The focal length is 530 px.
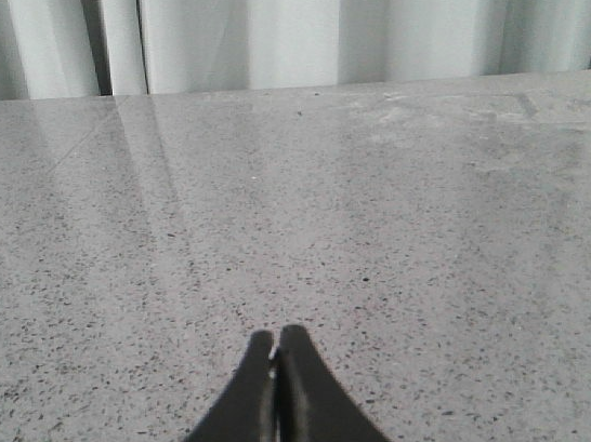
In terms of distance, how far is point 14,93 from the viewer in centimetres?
70.7

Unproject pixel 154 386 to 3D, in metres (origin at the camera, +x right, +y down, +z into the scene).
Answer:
(-0.060, 0.070, 0.224)

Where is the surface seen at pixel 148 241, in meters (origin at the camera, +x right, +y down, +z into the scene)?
(-0.094, 0.013, 0.339)

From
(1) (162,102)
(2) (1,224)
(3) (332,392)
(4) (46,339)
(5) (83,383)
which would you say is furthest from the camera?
(1) (162,102)

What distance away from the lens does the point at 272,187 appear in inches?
15.84

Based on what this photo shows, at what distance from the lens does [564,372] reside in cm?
22.0

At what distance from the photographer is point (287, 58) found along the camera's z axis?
2.155 ft

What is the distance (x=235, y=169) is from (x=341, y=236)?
0.482 ft

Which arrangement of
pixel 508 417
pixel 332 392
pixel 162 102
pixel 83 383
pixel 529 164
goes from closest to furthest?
1. pixel 332 392
2. pixel 508 417
3. pixel 83 383
4. pixel 529 164
5. pixel 162 102

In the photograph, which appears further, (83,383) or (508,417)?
(83,383)

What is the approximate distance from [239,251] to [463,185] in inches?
6.85

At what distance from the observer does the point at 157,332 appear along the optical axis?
255 millimetres

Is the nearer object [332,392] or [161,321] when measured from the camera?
[332,392]

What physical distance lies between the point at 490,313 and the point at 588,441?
74 mm

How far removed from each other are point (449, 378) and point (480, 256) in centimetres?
10.0

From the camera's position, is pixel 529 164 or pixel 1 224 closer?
pixel 1 224

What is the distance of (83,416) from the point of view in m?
0.211

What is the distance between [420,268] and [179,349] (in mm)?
136

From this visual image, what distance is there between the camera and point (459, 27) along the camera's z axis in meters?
0.632

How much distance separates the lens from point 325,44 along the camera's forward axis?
0.646 metres

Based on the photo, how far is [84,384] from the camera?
0.227m

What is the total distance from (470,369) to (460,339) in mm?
19

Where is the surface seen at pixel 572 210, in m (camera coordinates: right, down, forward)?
(0.176, -0.007, 0.344)
